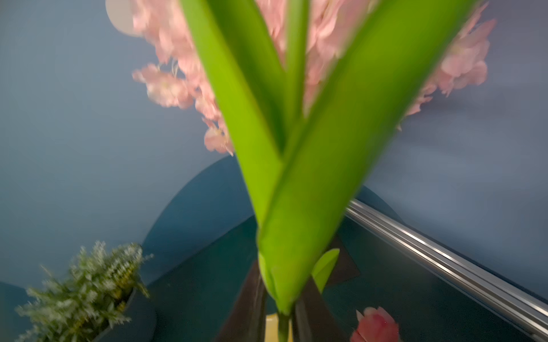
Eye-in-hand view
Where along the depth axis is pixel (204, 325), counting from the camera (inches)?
~16.1 inches.
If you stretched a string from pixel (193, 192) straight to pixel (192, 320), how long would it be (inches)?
~10.9 inches.
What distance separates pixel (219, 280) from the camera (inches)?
~19.3 inches.
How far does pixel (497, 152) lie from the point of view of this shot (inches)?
~10.8 inches.
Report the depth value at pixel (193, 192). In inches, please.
~21.2 inches.
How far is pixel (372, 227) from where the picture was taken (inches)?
~18.1 inches.
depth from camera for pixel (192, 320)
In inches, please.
~16.6 inches.
